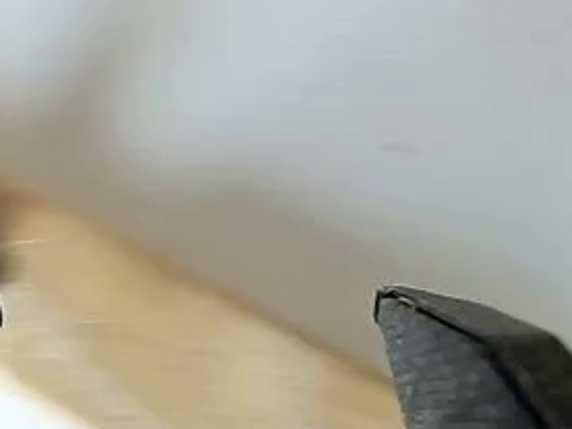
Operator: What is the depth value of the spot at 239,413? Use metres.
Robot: 0.11
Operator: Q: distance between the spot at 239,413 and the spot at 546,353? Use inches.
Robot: 2
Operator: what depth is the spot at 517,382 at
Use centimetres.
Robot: 7
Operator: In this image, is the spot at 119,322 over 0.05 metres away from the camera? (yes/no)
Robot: Yes
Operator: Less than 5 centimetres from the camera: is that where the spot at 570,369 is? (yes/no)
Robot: No
